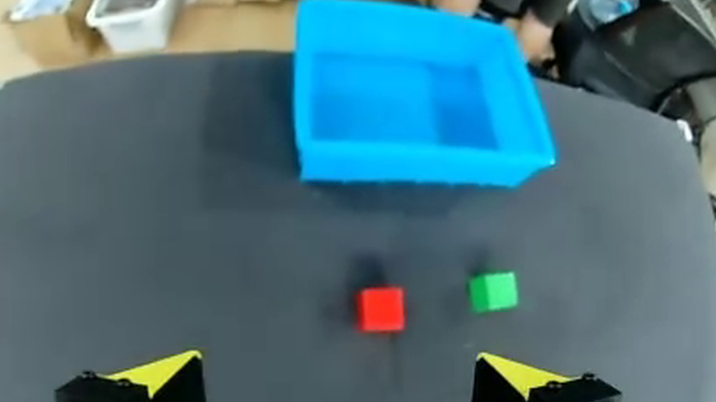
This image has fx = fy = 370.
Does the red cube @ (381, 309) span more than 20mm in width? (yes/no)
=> yes
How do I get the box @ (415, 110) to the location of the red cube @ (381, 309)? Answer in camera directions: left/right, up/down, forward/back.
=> left: 46mm / down: 180mm / back: 91mm
